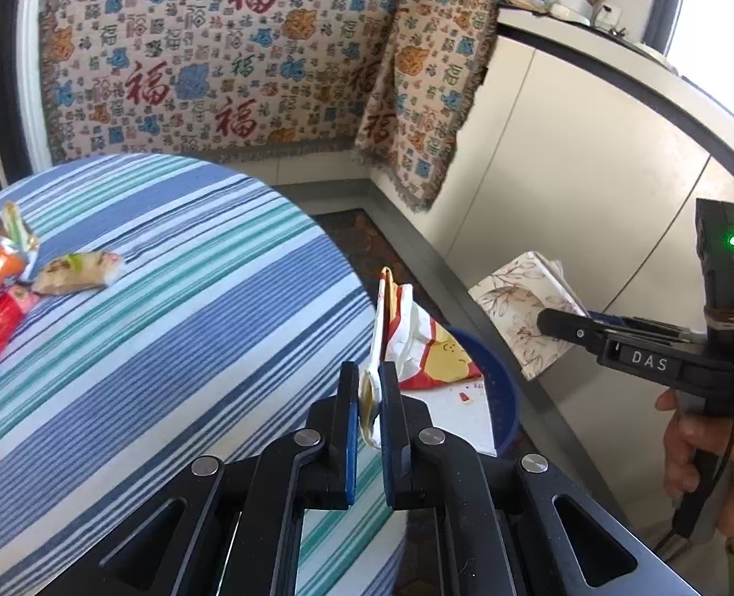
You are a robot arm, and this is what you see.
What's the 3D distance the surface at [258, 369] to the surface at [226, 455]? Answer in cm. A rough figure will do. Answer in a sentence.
The estimated distance from the surface at [226, 455] to the surface at [258, 369] is 6 centimetres.

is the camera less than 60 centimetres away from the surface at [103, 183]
Yes

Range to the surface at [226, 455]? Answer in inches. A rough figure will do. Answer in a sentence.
The estimated depth of the surface at [226, 455] from the camera is 7 inches.

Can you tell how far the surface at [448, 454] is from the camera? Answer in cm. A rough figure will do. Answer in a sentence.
Relative to the camera, the surface at [448, 454] sits at a depth of 7 centimetres.

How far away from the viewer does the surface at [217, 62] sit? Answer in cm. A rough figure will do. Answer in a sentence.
Relative to the camera, the surface at [217, 62] sits at a depth of 60 centimetres.

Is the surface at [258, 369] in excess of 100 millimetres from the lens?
Yes

